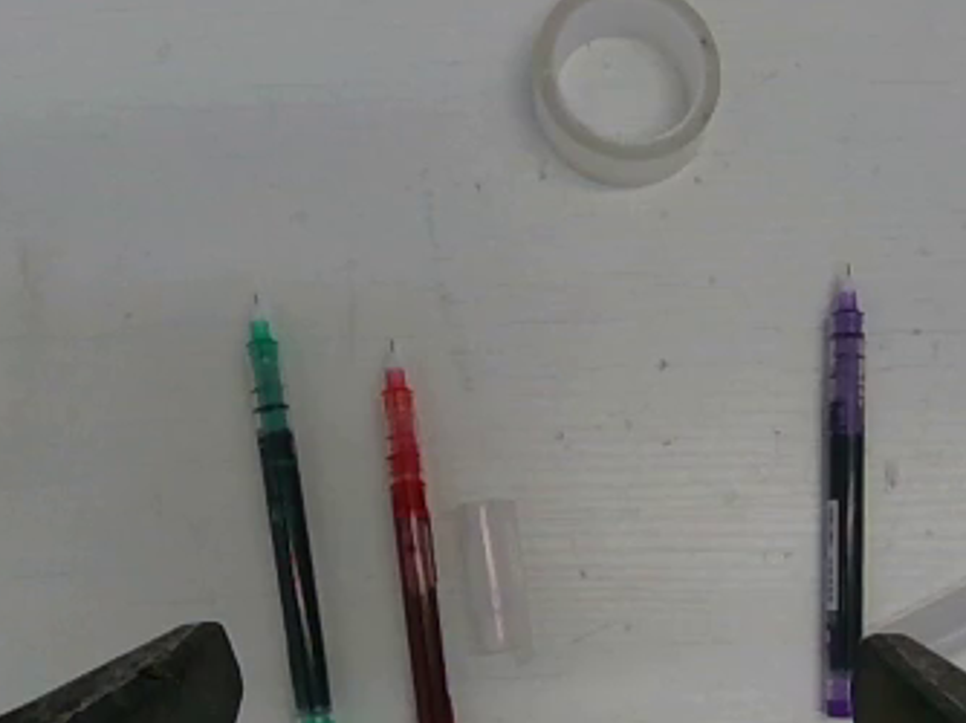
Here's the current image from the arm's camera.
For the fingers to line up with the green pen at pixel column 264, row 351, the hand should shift eight centimetres to the left.
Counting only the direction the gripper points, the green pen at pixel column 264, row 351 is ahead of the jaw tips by fourteen centimetres.
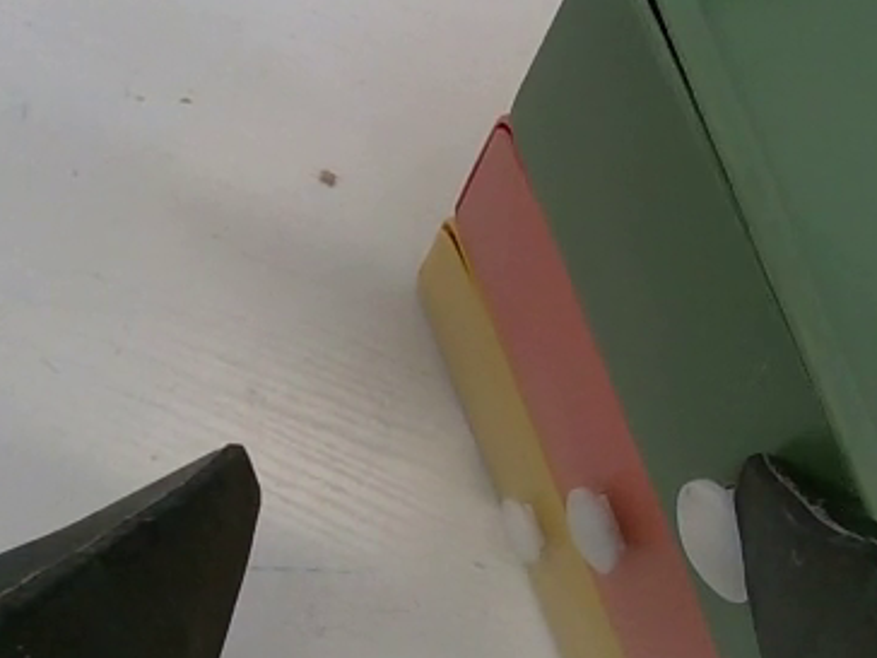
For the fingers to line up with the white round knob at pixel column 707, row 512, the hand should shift four centimetres to the right.
